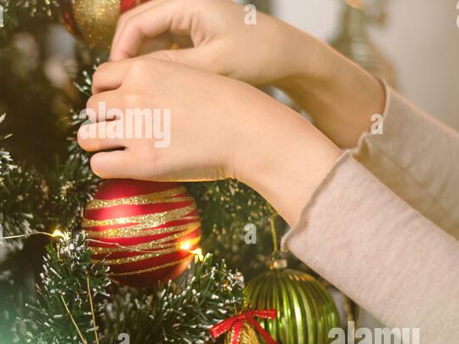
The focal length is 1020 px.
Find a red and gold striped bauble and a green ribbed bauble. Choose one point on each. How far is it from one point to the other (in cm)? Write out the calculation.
Red and gold striped bauble: at (143, 230), depth ~ 63.2 cm
Green ribbed bauble: at (293, 319), depth ~ 67.9 cm
Difference across the image ~ 11.9 cm
Depth difference = 67.9 - 63.2 = 4.7 cm
Total distance = sqrt(difference across the image**2 + depth difference**2) = sqrt(11.9**2 + 4.7**2) = 12.8 cm
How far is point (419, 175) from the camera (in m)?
0.751
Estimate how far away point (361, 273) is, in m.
0.597
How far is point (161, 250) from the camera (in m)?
0.640
